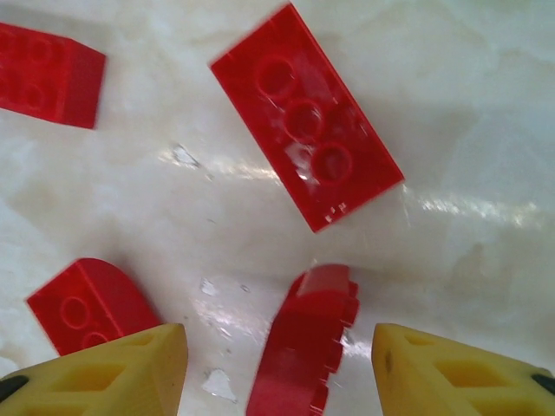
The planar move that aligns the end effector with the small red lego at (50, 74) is 8 centimeters to the left and 6 centimeters up.
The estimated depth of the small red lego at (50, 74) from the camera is 13 centimeters.
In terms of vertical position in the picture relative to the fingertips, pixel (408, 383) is further down.
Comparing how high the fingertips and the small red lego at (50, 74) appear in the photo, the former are lower.
